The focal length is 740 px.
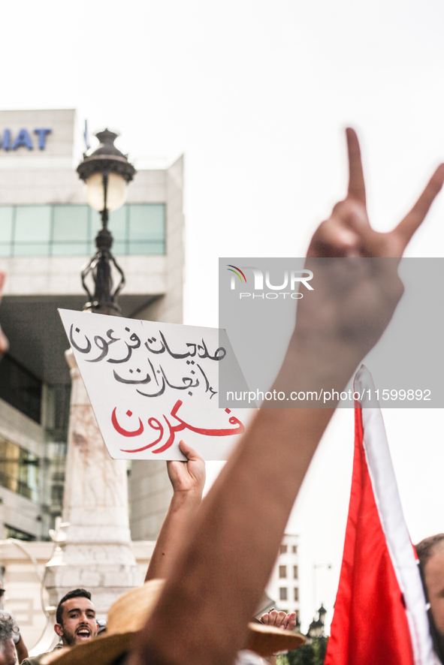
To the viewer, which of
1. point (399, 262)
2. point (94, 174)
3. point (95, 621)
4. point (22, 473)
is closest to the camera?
point (399, 262)

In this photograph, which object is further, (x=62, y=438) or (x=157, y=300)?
(x=62, y=438)

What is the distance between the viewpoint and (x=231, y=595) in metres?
0.65

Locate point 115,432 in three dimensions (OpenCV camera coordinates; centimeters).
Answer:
(-29, 27, 203)

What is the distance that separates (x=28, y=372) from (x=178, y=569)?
33.7 meters

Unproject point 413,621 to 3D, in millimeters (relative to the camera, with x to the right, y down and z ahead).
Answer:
(533, 806, 2072)

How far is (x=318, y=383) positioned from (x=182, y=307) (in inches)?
1035

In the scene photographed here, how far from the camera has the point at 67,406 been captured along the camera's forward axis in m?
35.2

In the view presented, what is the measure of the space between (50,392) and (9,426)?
511 cm

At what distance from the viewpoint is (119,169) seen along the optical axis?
616cm

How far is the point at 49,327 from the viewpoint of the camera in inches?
1131

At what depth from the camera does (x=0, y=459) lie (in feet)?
99.2

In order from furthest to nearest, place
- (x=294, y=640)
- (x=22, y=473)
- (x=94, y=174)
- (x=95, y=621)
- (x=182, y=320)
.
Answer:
1. (x=22, y=473)
2. (x=182, y=320)
3. (x=94, y=174)
4. (x=95, y=621)
5. (x=294, y=640)

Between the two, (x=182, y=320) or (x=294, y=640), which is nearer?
(x=294, y=640)

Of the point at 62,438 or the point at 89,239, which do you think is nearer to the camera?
the point at 89,239

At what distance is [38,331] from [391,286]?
96.1 feet

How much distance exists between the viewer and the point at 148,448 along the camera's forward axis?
6.72ft

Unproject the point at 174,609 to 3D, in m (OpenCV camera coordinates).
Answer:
(-0.04, 0.25, 0.67)

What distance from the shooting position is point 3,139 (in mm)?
30234

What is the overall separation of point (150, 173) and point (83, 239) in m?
3.72

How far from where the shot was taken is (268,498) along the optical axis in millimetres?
671

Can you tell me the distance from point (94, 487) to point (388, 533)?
4.41 meters

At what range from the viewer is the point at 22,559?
18.2 meters
